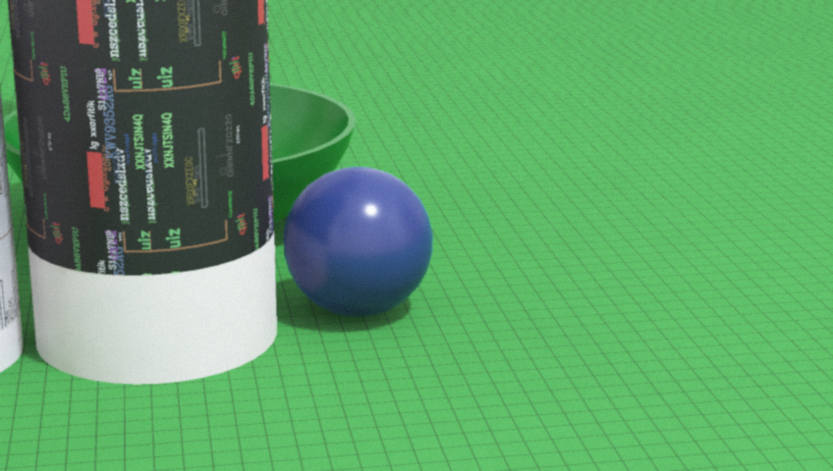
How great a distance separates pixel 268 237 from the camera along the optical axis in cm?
55.7

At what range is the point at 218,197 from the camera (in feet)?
1.728

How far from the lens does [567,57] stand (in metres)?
1.013

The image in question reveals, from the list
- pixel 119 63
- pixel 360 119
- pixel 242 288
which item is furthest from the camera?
pixel 360 119

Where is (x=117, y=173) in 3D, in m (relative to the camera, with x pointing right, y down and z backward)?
(-0.098, -0.020, -0.513)

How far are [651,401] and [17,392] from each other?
0.215 metres

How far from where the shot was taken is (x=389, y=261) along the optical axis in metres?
0.567

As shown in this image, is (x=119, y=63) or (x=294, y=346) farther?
(x=294, y=346)

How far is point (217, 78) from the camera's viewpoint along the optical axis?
1.686 ft

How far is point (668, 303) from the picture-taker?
610 millimetres

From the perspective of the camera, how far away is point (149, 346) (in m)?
0.534

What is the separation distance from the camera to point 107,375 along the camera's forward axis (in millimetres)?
538

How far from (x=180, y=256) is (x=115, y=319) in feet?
0.104

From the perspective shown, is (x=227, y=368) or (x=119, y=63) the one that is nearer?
(x=119, y=63)

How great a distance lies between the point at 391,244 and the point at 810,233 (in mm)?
221

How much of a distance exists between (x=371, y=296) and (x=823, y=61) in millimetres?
532

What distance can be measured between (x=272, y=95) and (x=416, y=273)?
19.9 centimetres

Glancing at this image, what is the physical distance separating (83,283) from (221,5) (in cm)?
10.6

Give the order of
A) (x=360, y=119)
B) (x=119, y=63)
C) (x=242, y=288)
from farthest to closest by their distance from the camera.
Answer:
(x=360, y=119)
(x=242, y=288)
(x=119, y=63)

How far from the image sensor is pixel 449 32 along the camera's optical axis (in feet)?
3.552

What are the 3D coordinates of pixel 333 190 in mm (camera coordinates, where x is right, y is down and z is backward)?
(-30, -16, -572)

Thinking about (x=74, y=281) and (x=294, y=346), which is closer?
(x=74, y=281)

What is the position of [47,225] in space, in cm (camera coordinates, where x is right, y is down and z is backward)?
(-12.5, -0.4, -53.1)
